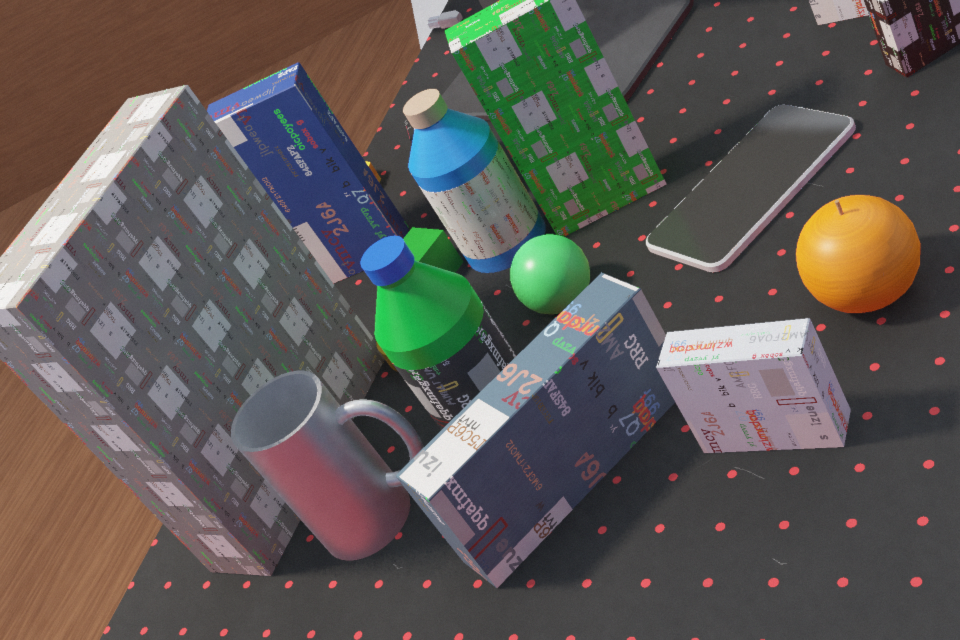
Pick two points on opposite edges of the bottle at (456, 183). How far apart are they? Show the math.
Real size ~ 6.6 cm
Edges: (430, 201), (504, 154)
Size in pixels = sqrt((504 - 430)**2 + (201 - 154)**2) = 88 px
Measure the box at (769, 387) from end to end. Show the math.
Real size ~ 9.2 cm
Edges: (673, 397), (837, 381)
Size in pixels = sqrt((837 - 673)**2 + (397 - 381)**2) = 165 px
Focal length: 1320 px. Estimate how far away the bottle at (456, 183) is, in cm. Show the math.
Distance = focal length * real size / size in pixels = 1320 * 6.6 / 88 = 99.0 cm
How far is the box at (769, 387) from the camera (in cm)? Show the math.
Distance = focal length * real size / size in pixels = 1320 * 9.2 / 165 = 73.6 cm
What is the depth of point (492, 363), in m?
0.823
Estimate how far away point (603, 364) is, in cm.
78.6
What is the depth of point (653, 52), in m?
1.129
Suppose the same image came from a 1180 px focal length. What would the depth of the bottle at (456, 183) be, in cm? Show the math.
Distance = focal length * real size / size in pixels = 1180 * 6.6 / 88 = 88.5 cm
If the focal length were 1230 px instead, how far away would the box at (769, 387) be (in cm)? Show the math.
Distance = focal length * real size / size in pixels = 1230 * 9.2 / 165 = 68.6 cm
